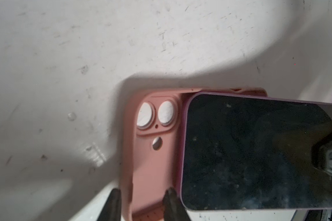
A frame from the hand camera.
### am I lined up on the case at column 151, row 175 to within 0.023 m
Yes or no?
yes

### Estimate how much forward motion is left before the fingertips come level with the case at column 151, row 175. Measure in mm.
20

